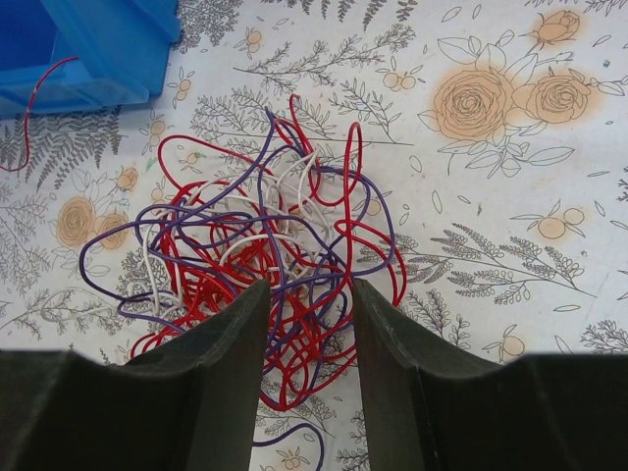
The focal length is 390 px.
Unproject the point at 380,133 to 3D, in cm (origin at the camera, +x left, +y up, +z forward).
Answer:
(-3.8, 6.1, 22.3)

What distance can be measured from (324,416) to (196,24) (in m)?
0.283

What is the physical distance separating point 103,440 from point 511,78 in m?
0.232

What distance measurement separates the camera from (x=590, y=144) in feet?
0.608

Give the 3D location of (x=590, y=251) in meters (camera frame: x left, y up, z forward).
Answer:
(-0.129, -0.006, 0.179)

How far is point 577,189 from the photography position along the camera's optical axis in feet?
0.605

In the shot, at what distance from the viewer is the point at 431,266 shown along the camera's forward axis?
0.661ft

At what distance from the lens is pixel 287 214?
0.225 m

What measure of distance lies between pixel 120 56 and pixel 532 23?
0.796 ft

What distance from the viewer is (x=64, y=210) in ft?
0.987

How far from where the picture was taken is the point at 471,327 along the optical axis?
0.191m

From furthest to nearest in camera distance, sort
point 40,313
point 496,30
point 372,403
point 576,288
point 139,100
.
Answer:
point 40,313, point 139,100, point 496,30, point 576,288, point 372,403

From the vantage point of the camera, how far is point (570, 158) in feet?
0.615

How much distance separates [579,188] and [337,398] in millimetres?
162

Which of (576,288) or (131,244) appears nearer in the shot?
(576,288)

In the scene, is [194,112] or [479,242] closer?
[479,242]

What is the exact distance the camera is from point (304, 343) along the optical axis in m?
0.212
